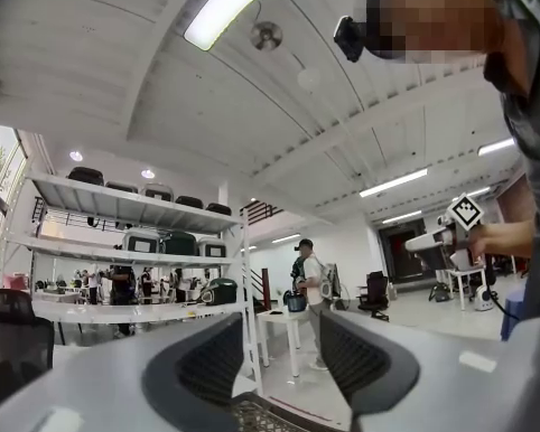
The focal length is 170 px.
Could you estimate how far the surface at <388, 115> is from the camera (m)? -> 1.48 meters
How far into the scene is the surface at <296, 128>, counting from the camera (m)? -> 1.96 meters
ok so the surface at <383, 103> and the surface at <396, 195>, which one is further away from the camera in this shot -> the surface at <396, 195>
What's the depth of the surface at <338, 257> in this frame (m)? -> 4.62 meters
The surface at <419, 119> is less than 0.9 meters from camera, true? Answer yes or no. -> no
